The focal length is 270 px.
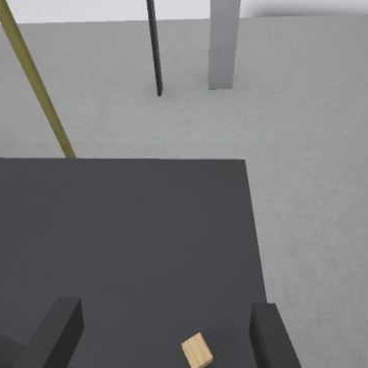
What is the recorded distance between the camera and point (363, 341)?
43.18 inches

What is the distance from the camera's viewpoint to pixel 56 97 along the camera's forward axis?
2.543m

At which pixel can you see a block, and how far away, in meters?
[197, 351], 0.338 meters

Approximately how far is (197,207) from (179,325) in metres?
0.215

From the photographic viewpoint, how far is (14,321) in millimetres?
398

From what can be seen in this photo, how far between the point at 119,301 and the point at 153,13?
7.283ft

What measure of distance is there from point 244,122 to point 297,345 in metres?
1.580

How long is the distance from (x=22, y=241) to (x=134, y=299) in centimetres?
24.5

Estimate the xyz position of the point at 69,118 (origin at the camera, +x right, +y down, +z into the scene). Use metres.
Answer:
(-0.992, -0.559, 2.287)

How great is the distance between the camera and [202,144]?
199.0 centimetres

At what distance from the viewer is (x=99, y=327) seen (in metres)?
0.388

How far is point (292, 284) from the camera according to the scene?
4.151ft

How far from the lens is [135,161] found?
2.065 ft

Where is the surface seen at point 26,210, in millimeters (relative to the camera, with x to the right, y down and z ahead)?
(-322, 53, 541)

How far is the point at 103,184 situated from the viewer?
0.582 metres
